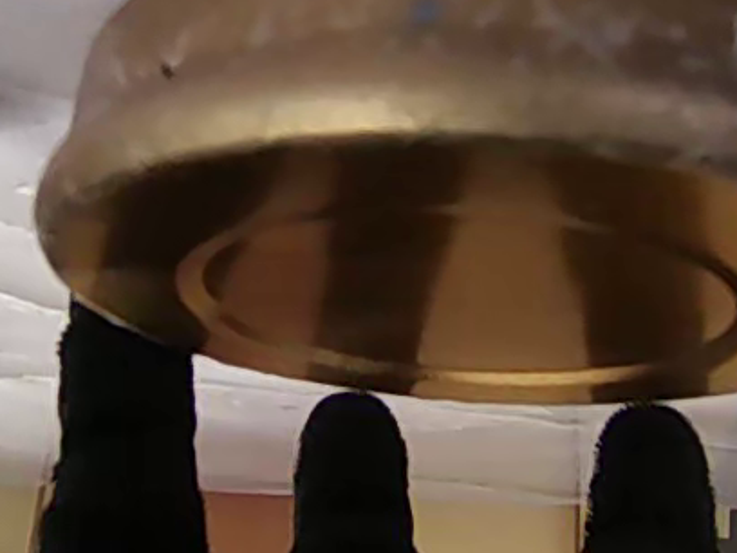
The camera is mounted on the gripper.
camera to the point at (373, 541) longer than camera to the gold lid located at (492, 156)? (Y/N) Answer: Y
